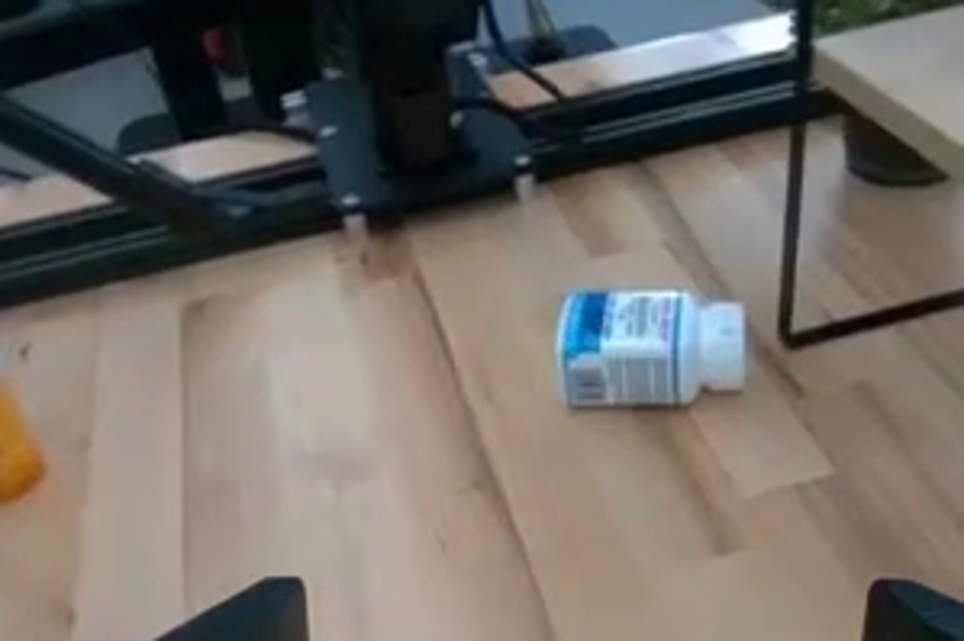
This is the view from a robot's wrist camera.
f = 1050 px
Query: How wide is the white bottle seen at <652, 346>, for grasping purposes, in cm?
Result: approximately 5.2 centimeters
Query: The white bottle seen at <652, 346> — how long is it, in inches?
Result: approximately 3.2 inches
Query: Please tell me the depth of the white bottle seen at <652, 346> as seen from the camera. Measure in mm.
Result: approximately 459 millimeters
